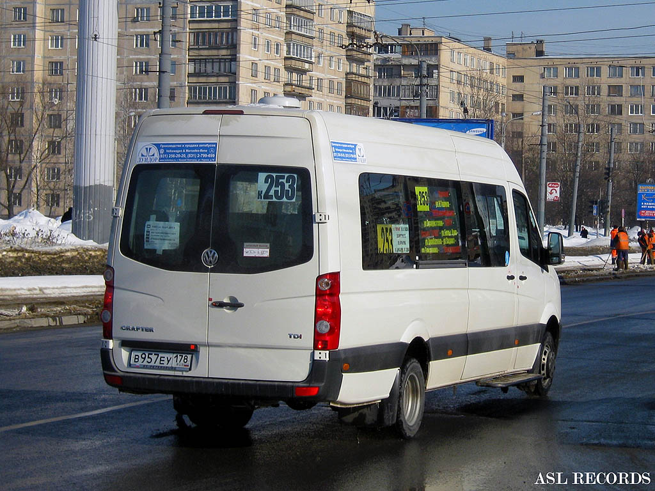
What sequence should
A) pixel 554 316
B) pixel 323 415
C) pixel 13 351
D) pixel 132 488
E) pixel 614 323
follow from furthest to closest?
1. pixel 614 323
2. pixel 13 351
3. pixel 554 316
4. pixel 323 415
5. pixel 132 488

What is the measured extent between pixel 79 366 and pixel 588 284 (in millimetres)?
24496

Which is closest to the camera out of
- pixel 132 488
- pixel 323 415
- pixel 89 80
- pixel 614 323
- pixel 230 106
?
pixel 132 488

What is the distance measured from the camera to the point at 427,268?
7.99 meters

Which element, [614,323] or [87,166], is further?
[87,166]

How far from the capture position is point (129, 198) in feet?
24.3

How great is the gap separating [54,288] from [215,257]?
17.0m

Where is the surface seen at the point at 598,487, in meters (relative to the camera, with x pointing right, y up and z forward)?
(1.72, -1.54, 6.58)

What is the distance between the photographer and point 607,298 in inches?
1027

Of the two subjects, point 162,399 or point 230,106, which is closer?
point 230,106

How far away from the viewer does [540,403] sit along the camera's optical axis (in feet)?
32.5

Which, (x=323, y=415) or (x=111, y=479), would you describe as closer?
(x=111, y=479)

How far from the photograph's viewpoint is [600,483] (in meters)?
6.68

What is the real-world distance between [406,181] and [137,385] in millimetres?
2536

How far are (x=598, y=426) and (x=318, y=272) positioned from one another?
317cm

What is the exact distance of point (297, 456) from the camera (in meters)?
7.22

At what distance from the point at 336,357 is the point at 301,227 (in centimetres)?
90

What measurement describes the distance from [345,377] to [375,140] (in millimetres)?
1820

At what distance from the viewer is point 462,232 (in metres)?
8.62

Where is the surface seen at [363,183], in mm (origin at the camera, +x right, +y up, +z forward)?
(258, 446, 7414)

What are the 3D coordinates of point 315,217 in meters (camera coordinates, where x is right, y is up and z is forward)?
(-0.08, 0.19, 6.93)

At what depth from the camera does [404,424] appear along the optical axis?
7.79 m

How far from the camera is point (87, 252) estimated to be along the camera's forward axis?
29.1m
